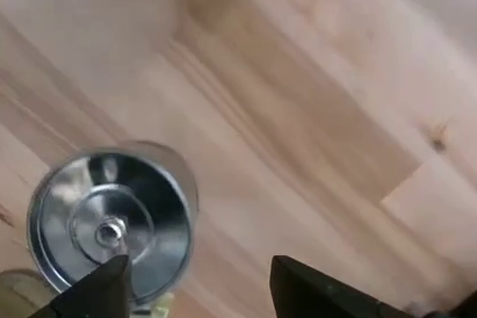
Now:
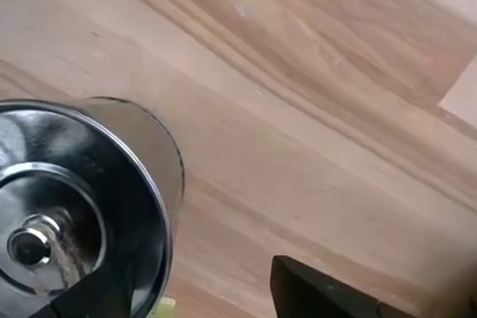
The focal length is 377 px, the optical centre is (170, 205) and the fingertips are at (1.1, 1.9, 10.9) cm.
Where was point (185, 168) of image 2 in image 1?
[199, 205]
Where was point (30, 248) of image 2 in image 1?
[107, 236]
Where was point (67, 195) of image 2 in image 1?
[132, 209]
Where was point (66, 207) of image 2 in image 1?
[128, 216]
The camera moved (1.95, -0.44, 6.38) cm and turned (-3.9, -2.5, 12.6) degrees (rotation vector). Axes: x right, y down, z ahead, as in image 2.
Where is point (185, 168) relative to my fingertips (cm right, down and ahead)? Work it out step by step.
In image 1: (199, 205)
Lens distortion: small
Without the rotation = (199, 205) rotated by (3.9, 2.5, -12.6) degrees = (212, 171)
Shift in x = 212 - 185 = 27 px
Pixels from centre = 212 - 170 = 42 px
Depth = (focal length * move right - pixels from centre * move ahead) / shift = (377 * 1.95 - 42 * 6.38) / 27 = (735.15 - 267.96) / 27 = 467.19 / 27 = 17.3 cm
Right of the camera = (x - centre x) * depth / focal length = (185 - 170) * 17.3 / 377 = 0.7 cm
Down from the camera = (y - centre y) * depth / focal length = (168 - 205) * 17.3 / 377 = -1.7 cm
From the fingertips = (right, down, depth) - fingertips = (0.7, -1.7, 17.3) - (1.1, 1.9, 10.9) = (-0.4, -3.6, 6.4) cm
Between the fingers? no
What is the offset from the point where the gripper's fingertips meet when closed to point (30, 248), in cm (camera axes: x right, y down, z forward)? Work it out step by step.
In image 1: (107, 236)
Lens distortion: small
Without the rotation = (107, 236) rotated by (3.9, 2.5, -12.6) degrees = (129, 221)
Shift in x = 129 - 30 = 99 px
Pixels from centre = 129 - 170 = -41 px
Depth = (focal length * move right - pixels from centre * move ahead) / shift = (377 * 1.95 - (-41) * 6.38) / 99 = (735.15 - (-261.58)) / 99 = 996.73 / 99 = 10.1 cm
Right of the camera = (x - centre x) * depth / focal length = (30 - 170) * 10.1 / 377 = -3.8 cm
Down from the camera = (y - centre y) * depth / focal length = (248 - 205) * 10.1 / 377 = 1.2 cm
From the fingertips = (right, down, depth) - fingertips = (-3.8, 1.2, 10.1) - (1.1, 1.9, 10.9) = (-4.9, -0.7, -0.8) cm
Between the fingers? maybe
